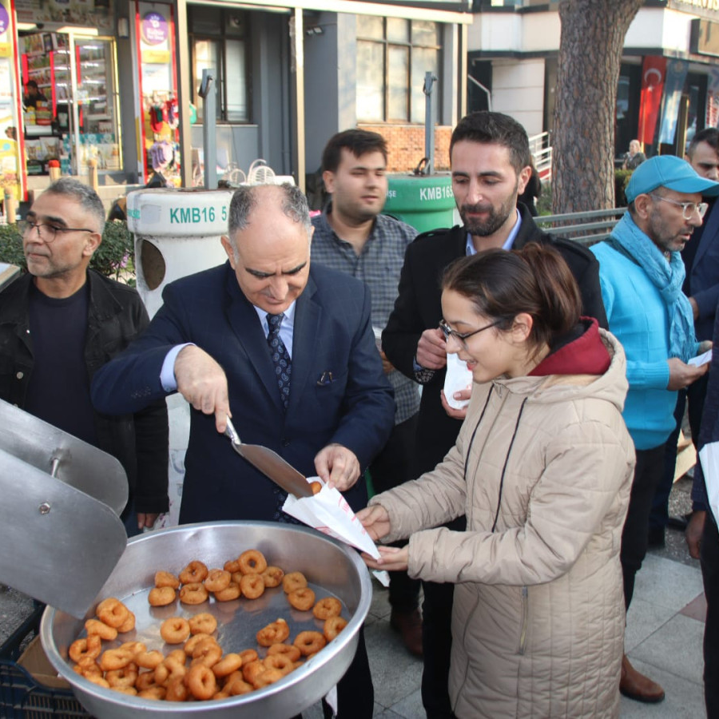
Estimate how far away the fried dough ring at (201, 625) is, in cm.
196.9
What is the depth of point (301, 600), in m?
2.047
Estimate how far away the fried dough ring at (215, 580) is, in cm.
207.6
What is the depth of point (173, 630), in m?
1.958
